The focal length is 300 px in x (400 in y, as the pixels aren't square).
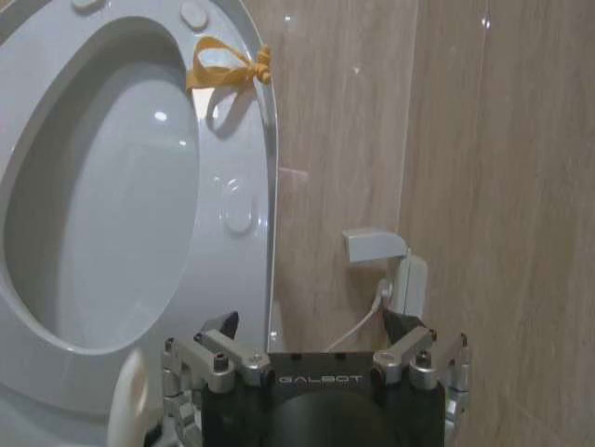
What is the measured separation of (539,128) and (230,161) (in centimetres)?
36.7

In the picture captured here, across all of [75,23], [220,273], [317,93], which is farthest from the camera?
[317,93]

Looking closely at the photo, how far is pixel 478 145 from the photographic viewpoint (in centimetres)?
46.6

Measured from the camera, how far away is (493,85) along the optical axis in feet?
1.463

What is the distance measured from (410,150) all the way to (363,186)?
12.9 cm

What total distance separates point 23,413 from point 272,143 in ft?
1.204

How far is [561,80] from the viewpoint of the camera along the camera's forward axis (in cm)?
33.6

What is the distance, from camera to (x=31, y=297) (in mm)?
356

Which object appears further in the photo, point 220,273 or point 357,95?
point 357,95

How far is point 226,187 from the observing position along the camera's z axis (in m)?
0.329

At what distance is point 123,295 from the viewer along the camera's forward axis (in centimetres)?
38.7

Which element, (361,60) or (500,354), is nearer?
(500,354)

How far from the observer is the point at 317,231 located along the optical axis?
0.680 meters

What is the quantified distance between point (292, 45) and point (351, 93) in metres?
0.158

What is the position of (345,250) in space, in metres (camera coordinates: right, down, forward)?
(0.098, 0.032, 0.681)

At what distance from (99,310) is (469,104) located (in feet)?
1.968

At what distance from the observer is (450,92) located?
0.559m

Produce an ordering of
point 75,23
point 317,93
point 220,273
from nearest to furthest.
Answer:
point 220,273
point 75,23
point 317,93

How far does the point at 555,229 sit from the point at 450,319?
0.681ft

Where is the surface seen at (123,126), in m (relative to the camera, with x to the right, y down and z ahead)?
(-0.242, -0.106, 0.403)

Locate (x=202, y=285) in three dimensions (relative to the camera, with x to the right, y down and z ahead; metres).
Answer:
(-0.104, 0.043, 0.313)

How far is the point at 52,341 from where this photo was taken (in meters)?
0.319

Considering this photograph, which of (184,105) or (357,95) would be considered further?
(357,95)
